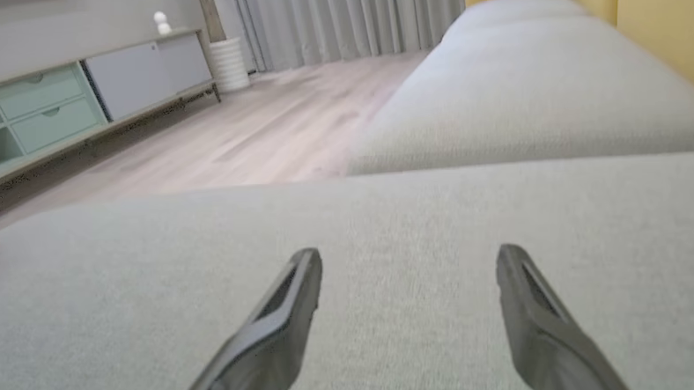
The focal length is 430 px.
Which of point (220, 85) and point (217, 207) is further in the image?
point (220, 85)

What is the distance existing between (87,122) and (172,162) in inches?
21.47

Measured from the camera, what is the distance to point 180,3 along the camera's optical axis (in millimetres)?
3402

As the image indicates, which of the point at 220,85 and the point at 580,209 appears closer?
the point at 580,209

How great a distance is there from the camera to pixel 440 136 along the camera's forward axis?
0.635 m

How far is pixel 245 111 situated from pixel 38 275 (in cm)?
244.6

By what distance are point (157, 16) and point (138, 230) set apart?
9.801ft

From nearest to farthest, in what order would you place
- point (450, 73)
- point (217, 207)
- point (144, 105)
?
point (217, 207), point (450, 73), point (144, 105)

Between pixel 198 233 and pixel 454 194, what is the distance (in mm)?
235

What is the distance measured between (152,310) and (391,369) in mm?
188

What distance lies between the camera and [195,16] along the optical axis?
3527mm

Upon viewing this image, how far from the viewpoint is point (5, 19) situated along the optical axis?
2.321m

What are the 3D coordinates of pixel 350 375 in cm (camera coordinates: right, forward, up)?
(0.2, 22.1, -9.4)

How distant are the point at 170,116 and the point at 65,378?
9.948ft

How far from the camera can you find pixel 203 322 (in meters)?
0.289

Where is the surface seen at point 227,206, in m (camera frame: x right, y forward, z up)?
(-0.122, 0.469, -0.013)

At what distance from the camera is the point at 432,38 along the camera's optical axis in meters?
3.520

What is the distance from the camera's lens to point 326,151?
1.779 meters

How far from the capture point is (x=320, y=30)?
381.1cm

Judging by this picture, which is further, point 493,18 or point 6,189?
point 6,189

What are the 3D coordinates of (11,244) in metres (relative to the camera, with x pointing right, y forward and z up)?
(-0.372, 0.522, -0.056)

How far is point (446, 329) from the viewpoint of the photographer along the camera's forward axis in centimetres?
23.1

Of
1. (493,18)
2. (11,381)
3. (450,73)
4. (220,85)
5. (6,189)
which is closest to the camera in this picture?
(11,381)
